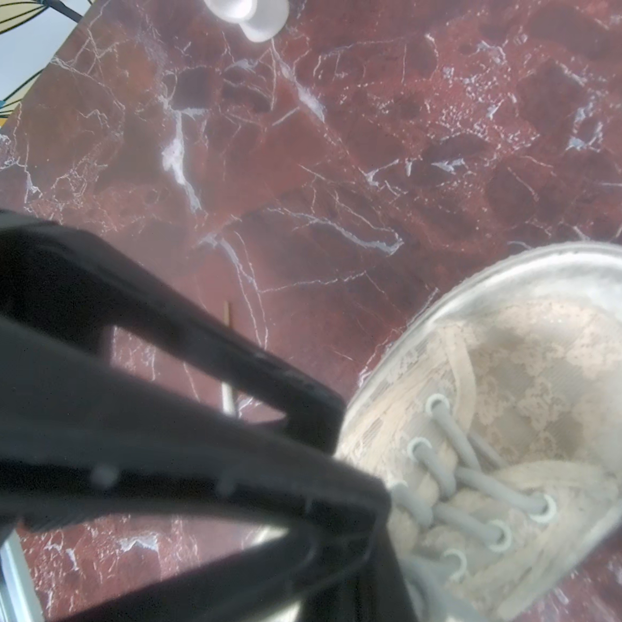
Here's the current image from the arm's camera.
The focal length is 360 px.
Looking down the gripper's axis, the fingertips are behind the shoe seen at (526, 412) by 4.2 cm.
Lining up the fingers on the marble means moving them 2.4 cm to the left and 6.2 cm up.
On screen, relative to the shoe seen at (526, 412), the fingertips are lower.
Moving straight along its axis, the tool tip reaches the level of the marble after 17.7 cm.
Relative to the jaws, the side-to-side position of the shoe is 6.3 cm to the right.
